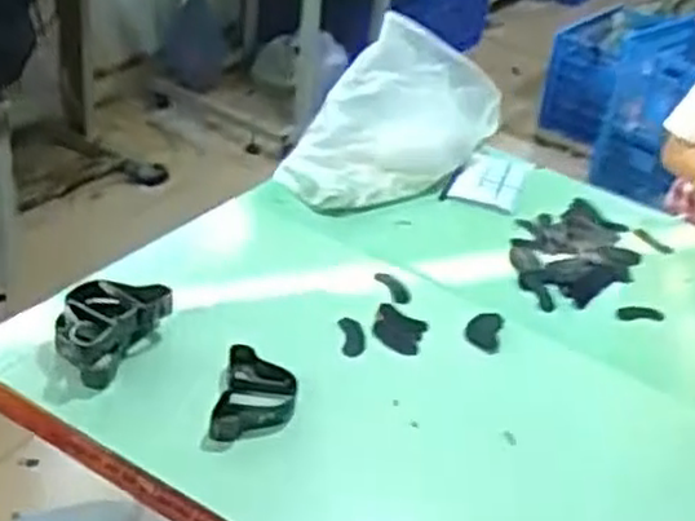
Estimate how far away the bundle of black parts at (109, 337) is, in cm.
107.0
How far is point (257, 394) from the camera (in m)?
1.04
